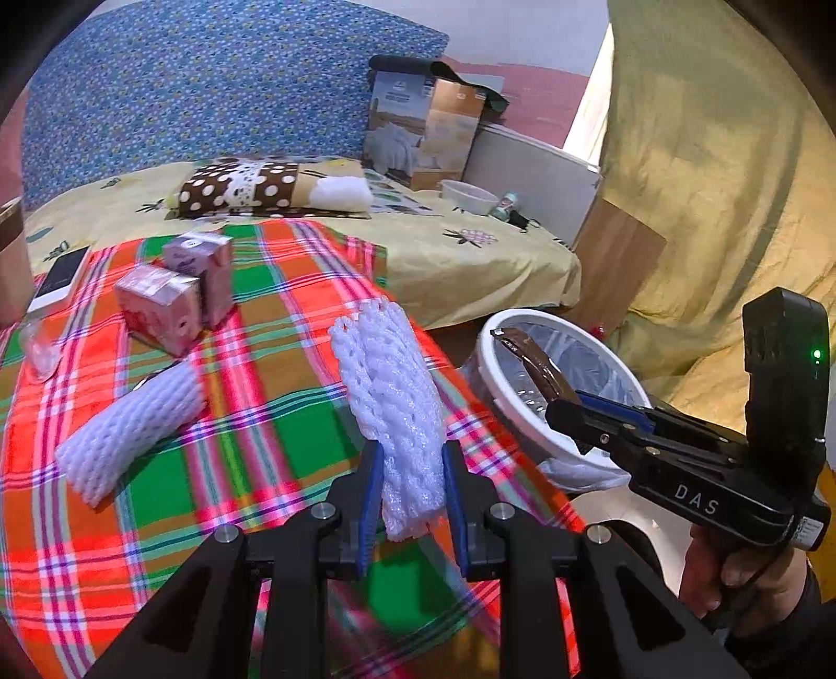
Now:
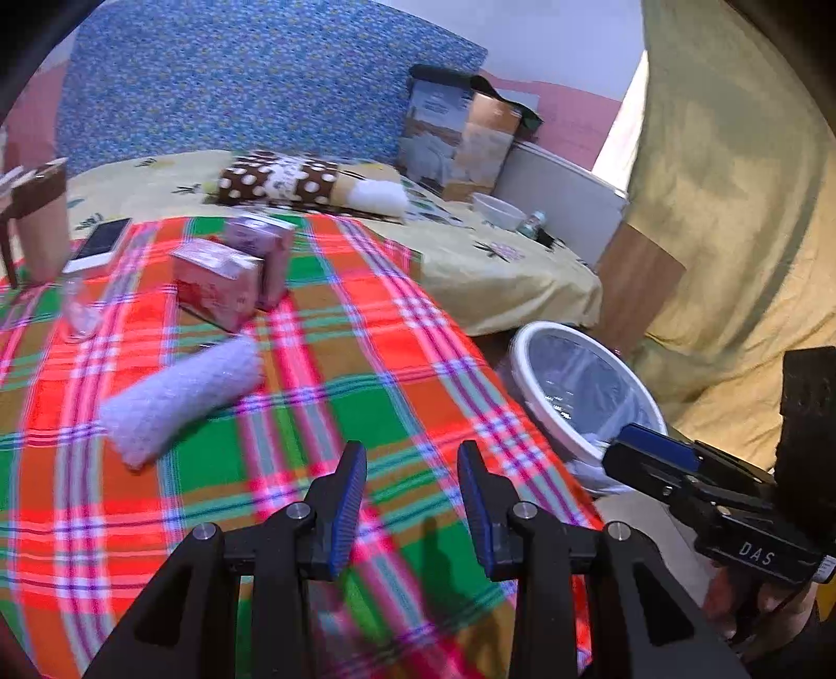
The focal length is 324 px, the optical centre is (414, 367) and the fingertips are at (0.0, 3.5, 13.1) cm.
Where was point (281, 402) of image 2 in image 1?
[225, 427]
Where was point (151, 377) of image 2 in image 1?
[99, 415]
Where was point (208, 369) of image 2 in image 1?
[149, 402]
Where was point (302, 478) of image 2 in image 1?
[248, 506]
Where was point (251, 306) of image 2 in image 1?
[196, 328]
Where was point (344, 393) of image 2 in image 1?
[288, 411]
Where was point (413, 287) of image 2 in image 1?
[368, 287]
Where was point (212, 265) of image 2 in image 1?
[151, 292]
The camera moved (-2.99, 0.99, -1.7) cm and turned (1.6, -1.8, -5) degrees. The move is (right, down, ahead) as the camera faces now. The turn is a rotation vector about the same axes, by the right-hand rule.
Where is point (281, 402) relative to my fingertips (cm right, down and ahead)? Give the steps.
Same point in image 1: (225, 427)
Lens distortion: too large to triangulate
Depth by eye ≈ 19.4 cm
Right of the camera ≈ -8.6 cm
Down from the camera ≈ 2.3 cm
Offset = (right, down, depth) − fingertips = (-8.6, 2.3, 19.4) − (0.0, 3.5, 13.1) = (-8.6, -1.2, 6.3) cm
Between the fingers? no
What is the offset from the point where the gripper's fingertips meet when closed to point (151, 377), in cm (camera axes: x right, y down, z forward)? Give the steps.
Same point in image 1: (99, 415)
Lens distortion: too large to triangulate
Depth by eye ≈ 13.4 cm
Right of the camera ≈ -14.5 cm
Down from the camera ≈ 0.6 cm
Offset = (right, down, depth) − fingertips = (-14.5, 0.6, 13.4) − (0.0, 3.5, 13.1) = (-14.5, -2.9, 0.3) cm
Between the fingers? no
